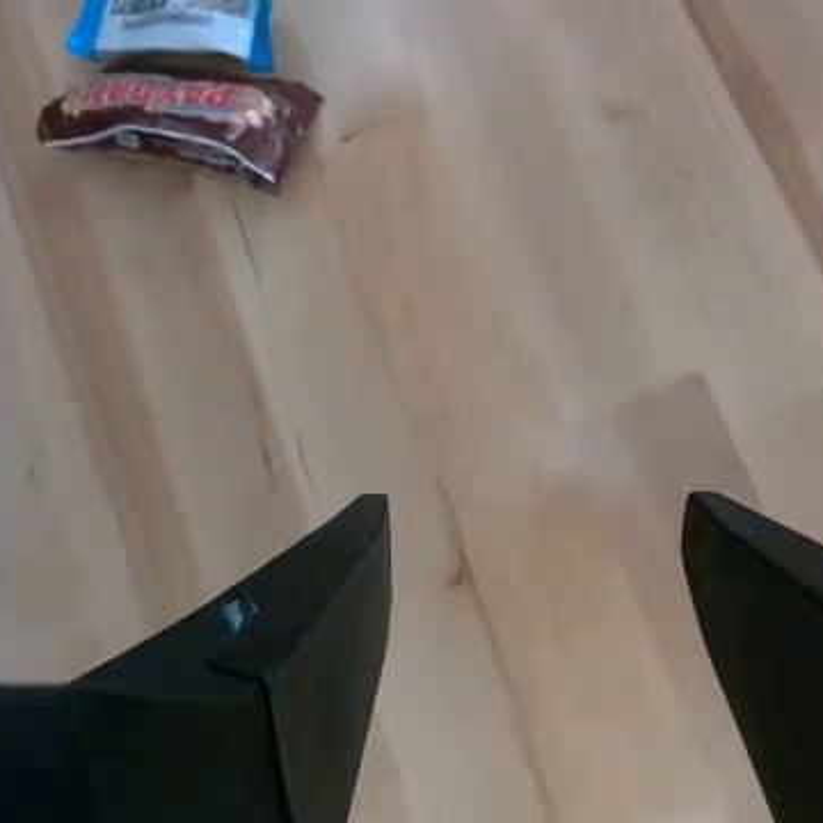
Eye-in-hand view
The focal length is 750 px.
- How far am I from the dark brown candy bar at (213, 117), measured at the fingertips (centimetres)?
= 20.4
